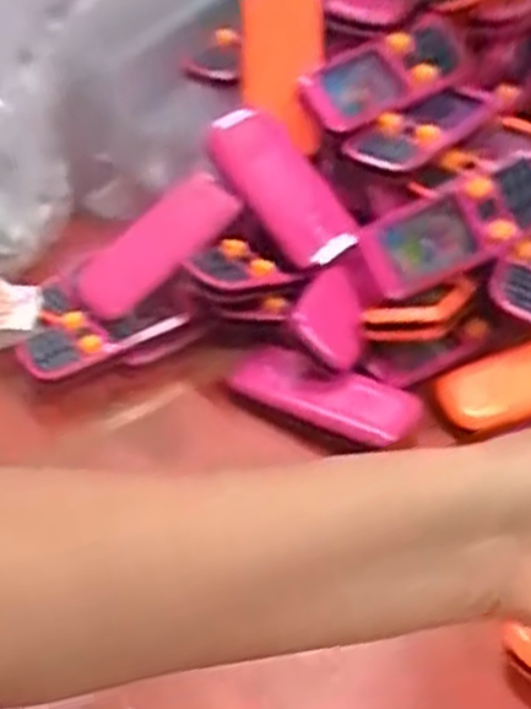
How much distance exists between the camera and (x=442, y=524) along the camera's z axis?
0.258 meters

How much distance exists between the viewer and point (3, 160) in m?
0.561

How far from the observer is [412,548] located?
0.257m

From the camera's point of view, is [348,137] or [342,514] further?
[348,137]

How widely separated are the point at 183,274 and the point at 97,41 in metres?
0.178

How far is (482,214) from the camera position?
50.4 centimetres

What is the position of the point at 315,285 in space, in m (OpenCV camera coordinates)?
(0.028, -0.037, 0.523)

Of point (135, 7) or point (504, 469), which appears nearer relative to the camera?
point (504, 469)

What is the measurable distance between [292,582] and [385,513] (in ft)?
0.109

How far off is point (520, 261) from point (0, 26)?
461 mm

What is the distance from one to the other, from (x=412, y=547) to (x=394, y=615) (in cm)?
2.5

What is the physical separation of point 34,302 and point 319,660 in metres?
0.279

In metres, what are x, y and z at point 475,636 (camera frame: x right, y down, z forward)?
(0.091, 0.122, 0.379)

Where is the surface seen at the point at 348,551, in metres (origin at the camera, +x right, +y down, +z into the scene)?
(0.024, 0.057, 0.253)

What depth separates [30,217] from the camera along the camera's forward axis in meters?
0.565

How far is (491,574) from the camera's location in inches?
10.41

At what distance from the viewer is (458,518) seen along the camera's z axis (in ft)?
0.848

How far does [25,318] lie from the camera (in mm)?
524

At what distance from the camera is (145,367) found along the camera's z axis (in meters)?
0.527

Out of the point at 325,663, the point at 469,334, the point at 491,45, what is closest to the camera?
the point at 325,663

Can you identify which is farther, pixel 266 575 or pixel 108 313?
pixel 108 313

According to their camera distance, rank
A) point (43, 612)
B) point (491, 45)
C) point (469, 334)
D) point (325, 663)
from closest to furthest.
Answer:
point (43, 612), point (325, 663), point (469, 334), point (491, 45)

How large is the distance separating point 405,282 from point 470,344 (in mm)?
49
